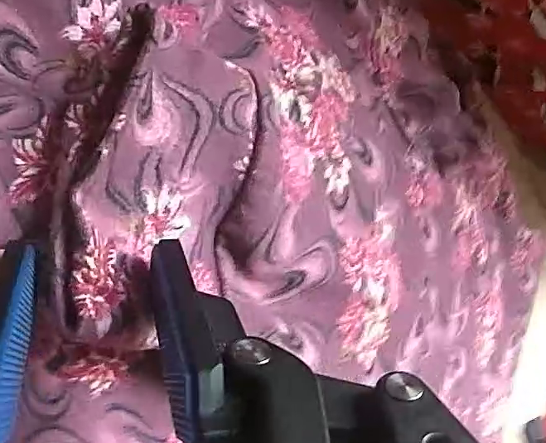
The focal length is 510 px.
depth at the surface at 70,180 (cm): 10.4
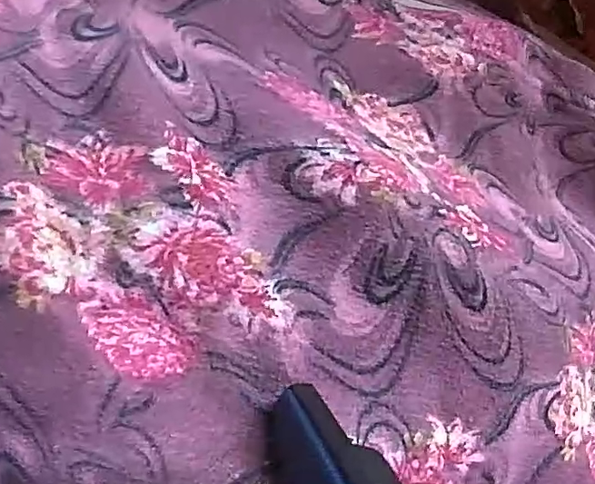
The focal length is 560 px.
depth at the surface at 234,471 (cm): 10.6
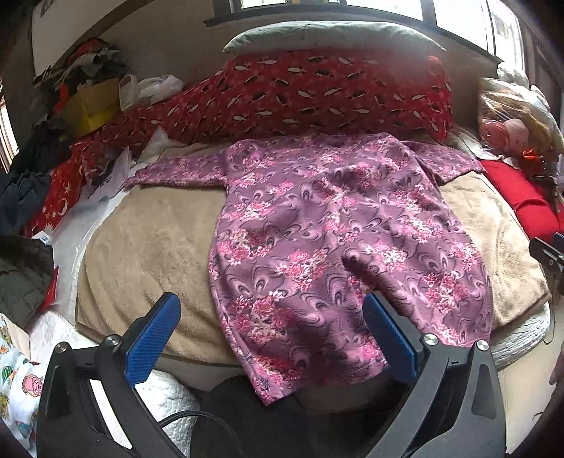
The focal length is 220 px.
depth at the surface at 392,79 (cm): 46.2
